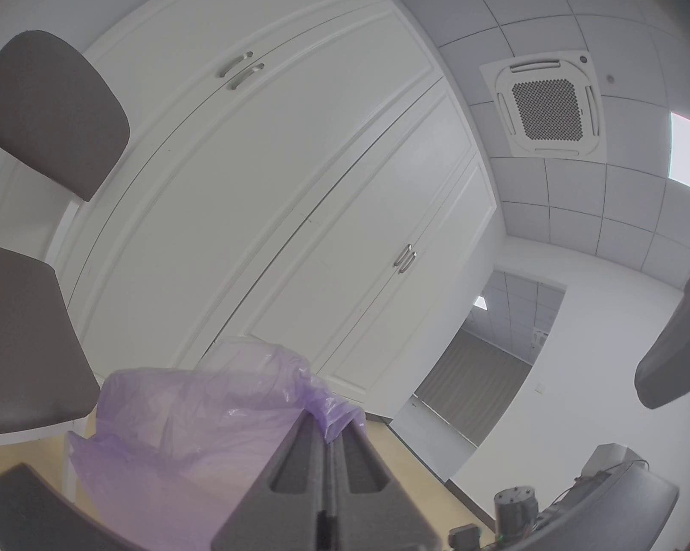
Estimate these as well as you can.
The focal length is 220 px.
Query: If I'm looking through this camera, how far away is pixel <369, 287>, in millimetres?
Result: The depth is 792 mm.
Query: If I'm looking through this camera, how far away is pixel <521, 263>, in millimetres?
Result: The depth is 2316 mm.
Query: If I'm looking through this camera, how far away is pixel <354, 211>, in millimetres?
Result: The depth is 679 mm.
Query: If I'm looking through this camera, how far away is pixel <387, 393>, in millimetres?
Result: The depth is 2061 mm.
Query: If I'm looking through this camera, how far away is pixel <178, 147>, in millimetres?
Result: The depth is 385 mm.
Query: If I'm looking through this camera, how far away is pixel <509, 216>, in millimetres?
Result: The depth is 2386 mm.
